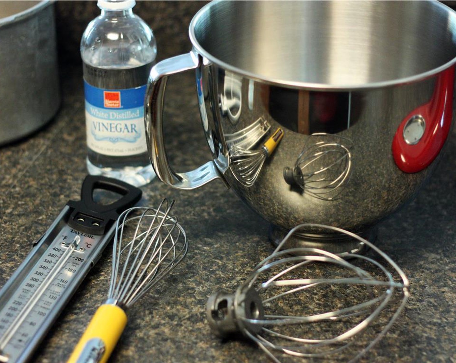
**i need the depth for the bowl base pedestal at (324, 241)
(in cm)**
77.8 cm

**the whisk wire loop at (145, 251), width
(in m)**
0.054 m

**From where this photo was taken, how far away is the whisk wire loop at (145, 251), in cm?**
75.4 cm

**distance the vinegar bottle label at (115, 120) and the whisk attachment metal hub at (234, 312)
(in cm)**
24.7 cm

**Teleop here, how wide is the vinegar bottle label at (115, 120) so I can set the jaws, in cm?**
6.1 cm

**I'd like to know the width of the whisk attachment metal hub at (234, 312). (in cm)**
2.8 cm

